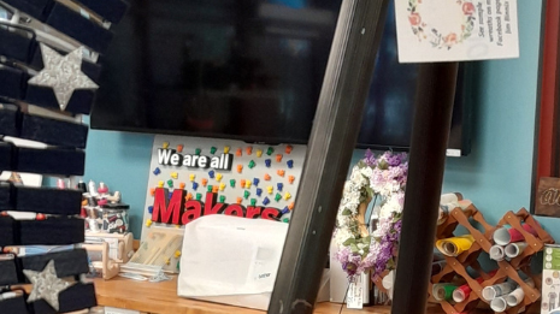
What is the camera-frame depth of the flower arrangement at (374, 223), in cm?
371.3
